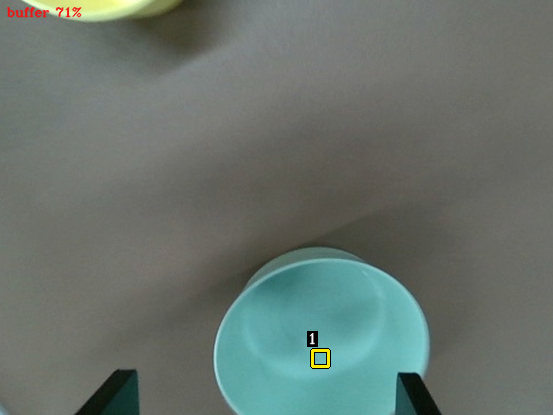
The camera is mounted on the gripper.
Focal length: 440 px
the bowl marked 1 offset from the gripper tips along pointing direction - 12.0 centimetres
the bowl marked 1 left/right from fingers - 2.5 centimetres right
